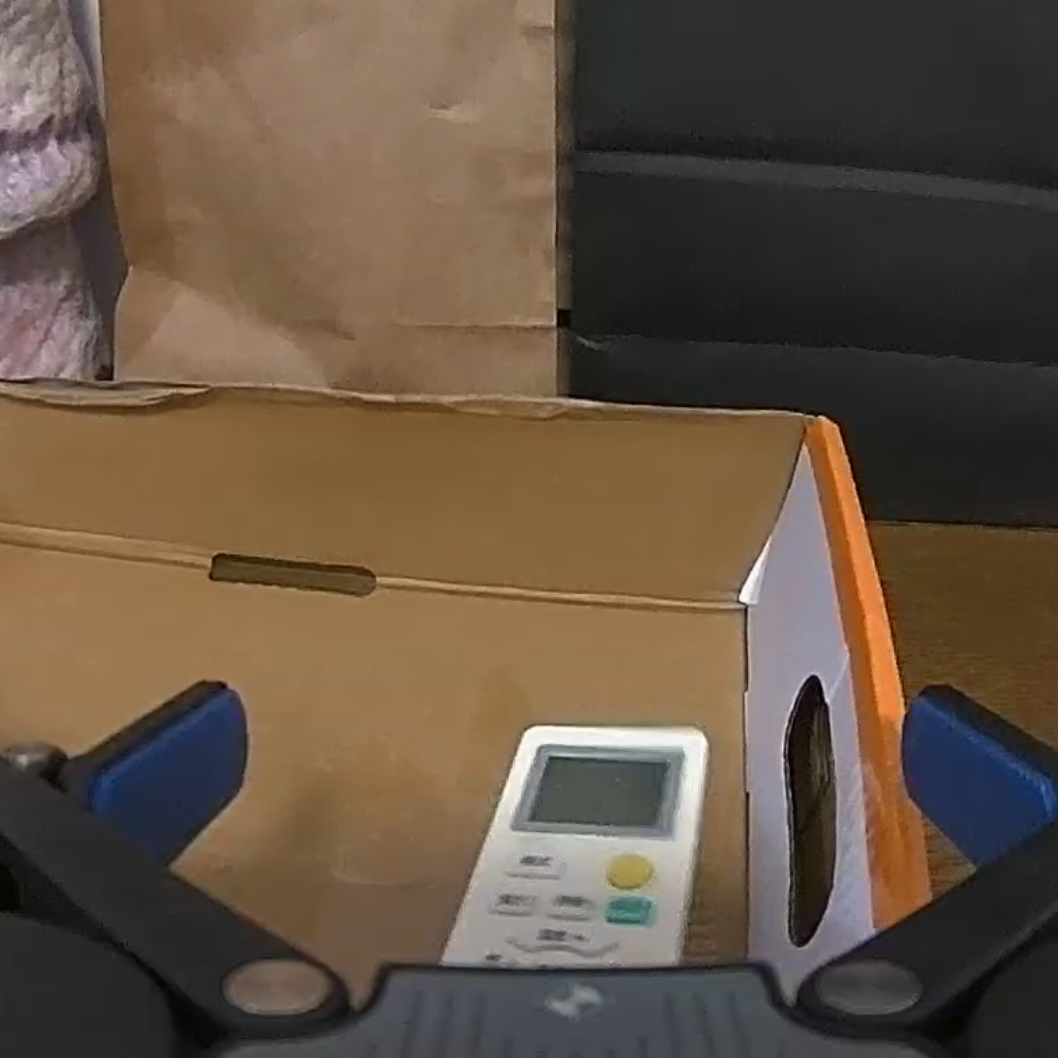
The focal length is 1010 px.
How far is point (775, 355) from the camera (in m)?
0.339
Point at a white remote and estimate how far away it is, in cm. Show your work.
Pixel: (586, 866)
Opposite edges: (485, 841), (696, 853)
Apparent span = √((696 - 485)² + (853 - 841)²) = 211 px
Physical span ≈ 4.7 cm
Distance from the camera = focal length × physical span / apparent span = 1010 × 4.7 / 211 = 22.5 cm
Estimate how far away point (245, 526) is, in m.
0.319
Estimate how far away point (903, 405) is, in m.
0.342
